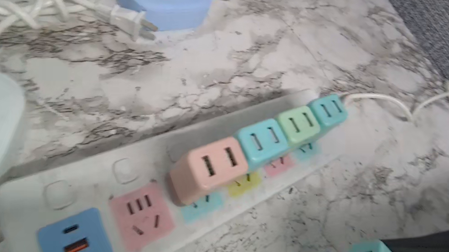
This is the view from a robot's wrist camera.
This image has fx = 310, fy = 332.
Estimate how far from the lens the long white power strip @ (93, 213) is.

186mm

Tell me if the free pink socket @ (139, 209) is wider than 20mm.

yes

